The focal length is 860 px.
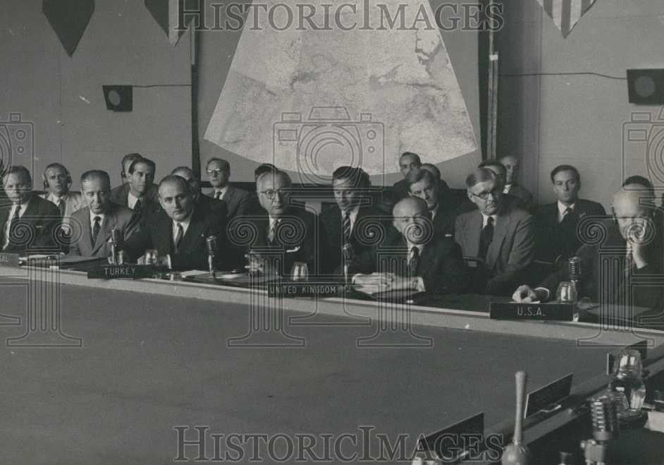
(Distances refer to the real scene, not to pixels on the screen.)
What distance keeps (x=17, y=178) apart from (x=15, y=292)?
96.7 inches

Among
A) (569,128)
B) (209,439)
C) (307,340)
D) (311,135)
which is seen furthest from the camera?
(311,135)

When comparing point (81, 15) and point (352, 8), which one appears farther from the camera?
point (81, 15)

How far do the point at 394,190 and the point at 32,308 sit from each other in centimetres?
386

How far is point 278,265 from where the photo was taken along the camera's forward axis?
4350 millimetres

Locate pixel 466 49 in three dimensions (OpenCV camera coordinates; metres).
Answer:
(1.06, -1.44, 6.75)

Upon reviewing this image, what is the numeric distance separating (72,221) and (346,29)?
10.3ft

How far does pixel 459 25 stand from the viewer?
22.2 feet

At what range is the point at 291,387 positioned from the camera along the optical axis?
233cm

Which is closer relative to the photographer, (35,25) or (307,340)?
(307,340)

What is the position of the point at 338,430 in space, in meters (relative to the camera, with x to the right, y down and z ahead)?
(0.02, 0.45, 1.95)

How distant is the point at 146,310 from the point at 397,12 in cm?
453

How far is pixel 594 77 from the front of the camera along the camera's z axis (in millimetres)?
6290

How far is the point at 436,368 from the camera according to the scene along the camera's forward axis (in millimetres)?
2509

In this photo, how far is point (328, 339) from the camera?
2.91m

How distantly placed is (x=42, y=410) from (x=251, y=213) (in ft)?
13.8

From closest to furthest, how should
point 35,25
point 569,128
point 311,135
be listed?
point 569,128 < point 311,135 < point 35,25

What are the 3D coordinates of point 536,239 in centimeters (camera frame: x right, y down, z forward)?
(135, 5, 566)

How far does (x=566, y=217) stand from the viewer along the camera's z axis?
605 cm

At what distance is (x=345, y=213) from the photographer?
5173 millimetres

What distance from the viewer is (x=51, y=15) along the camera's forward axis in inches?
360

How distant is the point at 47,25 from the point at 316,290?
22.3 feet

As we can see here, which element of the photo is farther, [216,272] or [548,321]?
[216,272]
